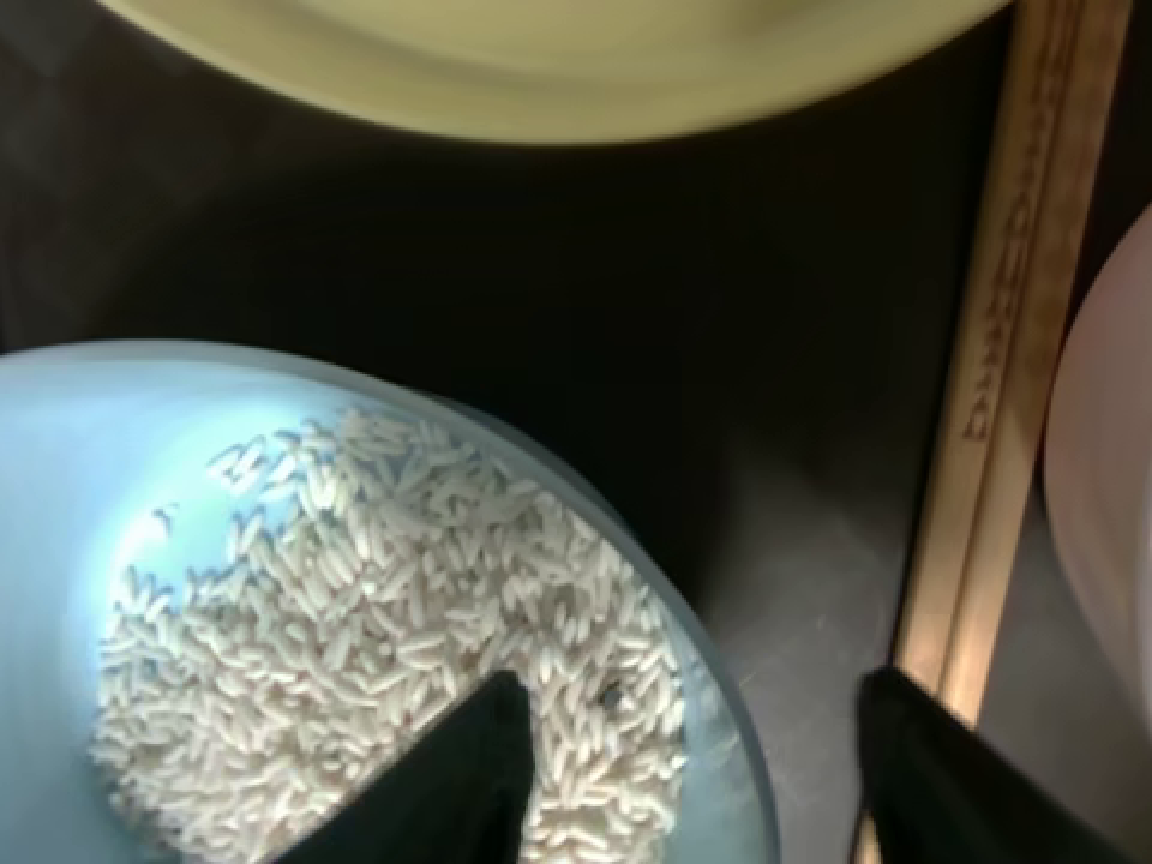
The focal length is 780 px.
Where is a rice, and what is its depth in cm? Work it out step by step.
Location: (411, 577)
Endpoints: (103, 638), (665, 635)
Apparent size = √((665 - 103)² + (638 - 635)²) = 562 px
Physical size ≈ 8.4 cm
Depth = focal length · physical size / apparent size = 780 · 8.4 / 562 = 11.7 cm
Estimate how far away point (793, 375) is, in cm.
12.0
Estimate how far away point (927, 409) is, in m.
0.122
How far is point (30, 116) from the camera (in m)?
0.110
